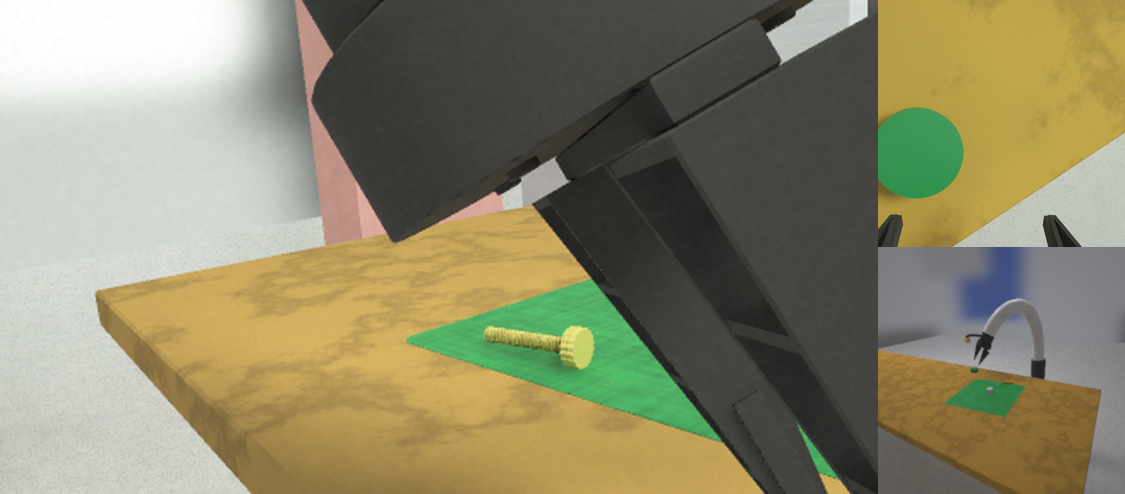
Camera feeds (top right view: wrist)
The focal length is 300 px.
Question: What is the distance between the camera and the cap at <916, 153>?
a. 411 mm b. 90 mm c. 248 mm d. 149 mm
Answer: d.

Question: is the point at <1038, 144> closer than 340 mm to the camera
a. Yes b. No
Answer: a.

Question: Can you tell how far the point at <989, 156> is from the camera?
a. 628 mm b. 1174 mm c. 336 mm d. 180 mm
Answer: d.

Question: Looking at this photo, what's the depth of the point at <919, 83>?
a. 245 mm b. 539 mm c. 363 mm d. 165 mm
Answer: d.

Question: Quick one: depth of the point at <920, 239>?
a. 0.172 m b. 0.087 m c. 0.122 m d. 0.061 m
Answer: a.

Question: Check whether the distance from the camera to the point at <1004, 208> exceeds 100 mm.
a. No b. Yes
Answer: b.

